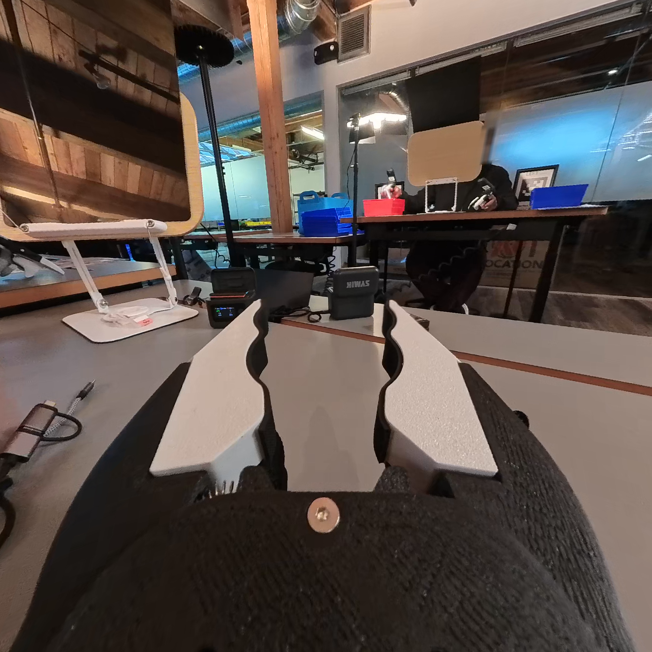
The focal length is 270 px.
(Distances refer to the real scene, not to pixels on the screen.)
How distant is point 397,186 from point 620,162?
218.3cm

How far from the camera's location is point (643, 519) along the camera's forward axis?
0.510ft

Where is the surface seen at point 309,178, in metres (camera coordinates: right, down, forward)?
(-0.255, -2.293, 4.241)

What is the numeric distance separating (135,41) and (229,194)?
5.026 metres

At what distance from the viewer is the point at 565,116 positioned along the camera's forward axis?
8.542 ft

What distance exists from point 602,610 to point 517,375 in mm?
301

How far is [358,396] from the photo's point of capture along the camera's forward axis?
27.1cm

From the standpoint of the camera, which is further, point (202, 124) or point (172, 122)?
point (202, 124)

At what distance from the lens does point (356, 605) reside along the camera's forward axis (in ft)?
0.132

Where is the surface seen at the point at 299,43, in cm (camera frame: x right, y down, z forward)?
(-33.6, -355.9, 344.8)

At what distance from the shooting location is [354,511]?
5.1 centimetres

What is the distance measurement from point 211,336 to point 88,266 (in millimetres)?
738

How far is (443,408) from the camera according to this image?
0.248 feet

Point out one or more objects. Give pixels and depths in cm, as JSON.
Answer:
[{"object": "white stand", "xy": [130, 317], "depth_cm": 49.2}, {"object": "lit screen", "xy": [225, 312], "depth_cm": 44.2}, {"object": "grey hub", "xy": [30, 432], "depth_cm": 20.8}, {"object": "dark case", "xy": [352, 292], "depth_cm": 44.2}]

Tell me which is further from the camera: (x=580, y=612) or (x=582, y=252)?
(x=582, y=252)

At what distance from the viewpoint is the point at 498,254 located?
3241mm

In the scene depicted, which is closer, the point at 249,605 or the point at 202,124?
the point at 249,605

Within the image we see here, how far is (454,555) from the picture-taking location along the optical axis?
0.045 meters
